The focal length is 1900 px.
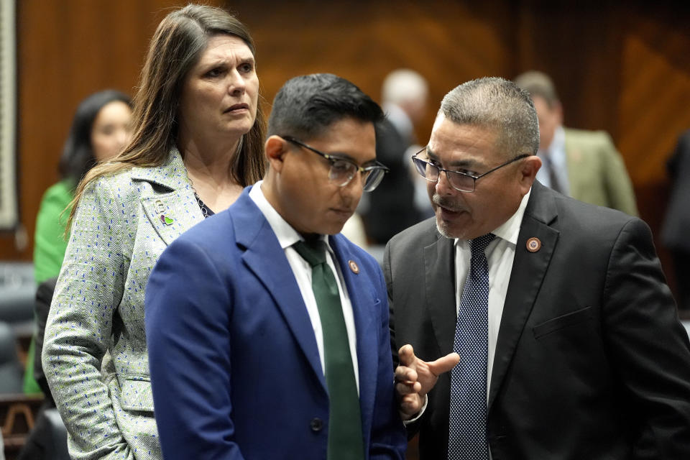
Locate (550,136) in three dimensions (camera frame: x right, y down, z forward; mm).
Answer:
(1178, -532, 10883)

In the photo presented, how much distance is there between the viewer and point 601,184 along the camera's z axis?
1091cm

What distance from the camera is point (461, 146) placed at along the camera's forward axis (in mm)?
4578

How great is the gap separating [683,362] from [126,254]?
1331 millimetres

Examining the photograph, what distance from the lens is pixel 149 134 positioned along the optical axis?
4.79 m

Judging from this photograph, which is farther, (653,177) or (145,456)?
(653,177)

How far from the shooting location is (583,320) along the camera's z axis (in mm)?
4500

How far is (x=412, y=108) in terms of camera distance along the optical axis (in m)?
14.1

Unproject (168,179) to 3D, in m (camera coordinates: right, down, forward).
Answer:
(-0.43, -0.12, 4.66)

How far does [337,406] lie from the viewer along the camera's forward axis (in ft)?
12.2

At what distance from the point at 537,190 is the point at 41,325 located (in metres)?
1.89

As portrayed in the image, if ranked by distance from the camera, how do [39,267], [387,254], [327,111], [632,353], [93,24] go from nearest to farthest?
1. [327,111]
2. [632,353]
3. [387,254]
4. [39,267]
5. [93,24]

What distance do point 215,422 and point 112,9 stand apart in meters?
10.1

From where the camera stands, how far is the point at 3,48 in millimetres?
12828

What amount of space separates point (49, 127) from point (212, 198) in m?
8.65

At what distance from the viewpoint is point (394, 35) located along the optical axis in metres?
15.0

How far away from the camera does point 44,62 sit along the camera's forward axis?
1317cm

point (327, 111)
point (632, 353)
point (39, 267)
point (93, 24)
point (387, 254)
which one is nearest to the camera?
point (327, 111)

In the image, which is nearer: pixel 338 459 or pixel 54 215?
pixel 338 459

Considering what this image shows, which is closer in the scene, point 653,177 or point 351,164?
point 351,164

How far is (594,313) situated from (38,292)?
2.33m

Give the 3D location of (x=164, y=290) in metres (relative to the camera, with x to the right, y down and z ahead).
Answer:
(-0.34, 0.12, 3.61)

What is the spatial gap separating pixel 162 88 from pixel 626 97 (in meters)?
11.0
